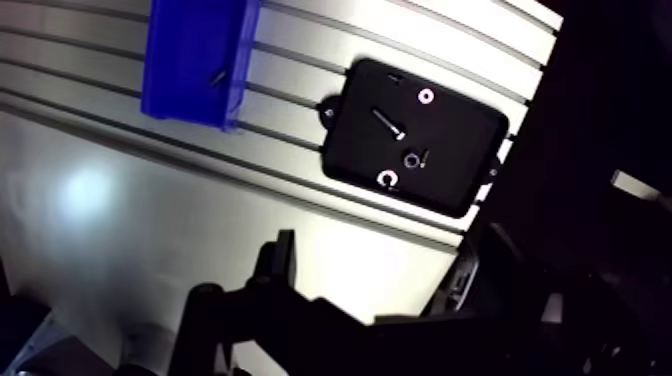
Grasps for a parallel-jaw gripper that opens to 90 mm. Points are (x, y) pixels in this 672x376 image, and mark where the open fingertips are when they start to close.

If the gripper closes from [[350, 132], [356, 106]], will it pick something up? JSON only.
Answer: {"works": false, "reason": "misses"}

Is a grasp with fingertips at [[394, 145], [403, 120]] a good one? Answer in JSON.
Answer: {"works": true}

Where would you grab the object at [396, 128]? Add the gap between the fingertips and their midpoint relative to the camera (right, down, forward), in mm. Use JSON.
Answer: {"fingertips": [[368, 130], [395, 103]], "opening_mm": 47, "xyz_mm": [71, -88, 440]}

